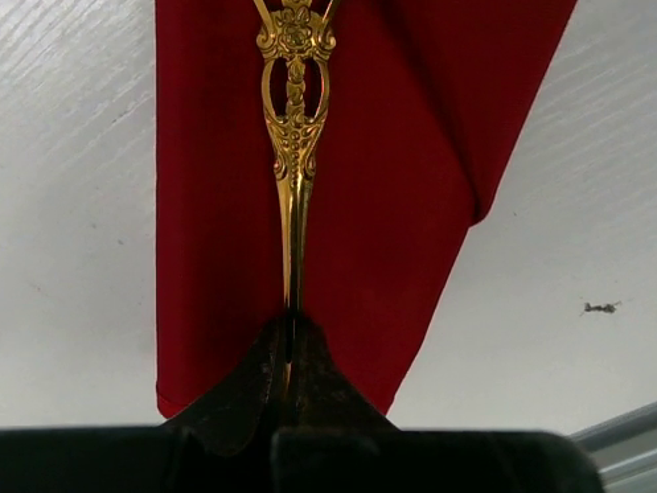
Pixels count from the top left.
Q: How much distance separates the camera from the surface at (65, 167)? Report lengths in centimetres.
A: 13.1 centimetres
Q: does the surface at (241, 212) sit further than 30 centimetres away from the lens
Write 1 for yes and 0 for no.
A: 0
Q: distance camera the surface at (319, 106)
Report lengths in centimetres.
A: 11.9 centimetres
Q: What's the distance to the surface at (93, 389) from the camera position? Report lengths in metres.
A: 0.181 metres
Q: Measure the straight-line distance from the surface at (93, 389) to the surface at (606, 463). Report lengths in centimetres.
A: 22.9 centimetres
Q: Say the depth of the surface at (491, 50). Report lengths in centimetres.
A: 12.1 centimetres
